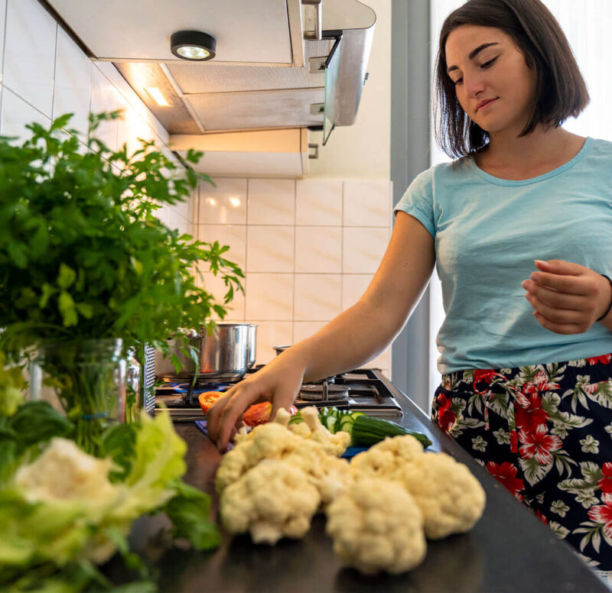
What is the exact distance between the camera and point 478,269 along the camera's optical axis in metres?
0.94

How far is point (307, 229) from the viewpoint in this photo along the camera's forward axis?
2.59 m

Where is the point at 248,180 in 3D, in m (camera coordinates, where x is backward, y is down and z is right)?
(-2.57, -0.54, -0.27)

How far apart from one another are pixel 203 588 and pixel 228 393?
12.4 inches

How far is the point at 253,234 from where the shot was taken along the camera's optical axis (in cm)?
258

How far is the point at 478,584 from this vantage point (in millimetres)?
364

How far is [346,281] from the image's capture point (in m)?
2.58

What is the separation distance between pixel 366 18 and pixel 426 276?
0.72 meters

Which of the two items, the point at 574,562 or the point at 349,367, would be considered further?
the point at 349,367

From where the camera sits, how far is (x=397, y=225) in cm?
106

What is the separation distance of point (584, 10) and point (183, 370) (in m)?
1.85

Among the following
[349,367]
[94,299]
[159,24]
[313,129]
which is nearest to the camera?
[94,299]

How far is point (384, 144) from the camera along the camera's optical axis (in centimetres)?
265

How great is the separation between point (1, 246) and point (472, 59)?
84 centimetres

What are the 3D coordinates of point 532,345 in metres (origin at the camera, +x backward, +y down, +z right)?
(-0.87, 0.08, 0.36)

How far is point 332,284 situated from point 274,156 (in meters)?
0.67

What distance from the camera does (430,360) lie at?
2.58m

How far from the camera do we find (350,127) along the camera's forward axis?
263 centimetres

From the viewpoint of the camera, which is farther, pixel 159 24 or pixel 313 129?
pixel 313 129

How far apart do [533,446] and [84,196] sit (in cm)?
72

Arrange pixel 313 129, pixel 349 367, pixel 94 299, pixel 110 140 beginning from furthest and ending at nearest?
pixel 313 129 → pixel 110 140 → pixel 349 367 → pixel 94 299

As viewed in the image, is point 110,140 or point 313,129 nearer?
point 110,140

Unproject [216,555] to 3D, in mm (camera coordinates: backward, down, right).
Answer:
(-401, 189, -65)
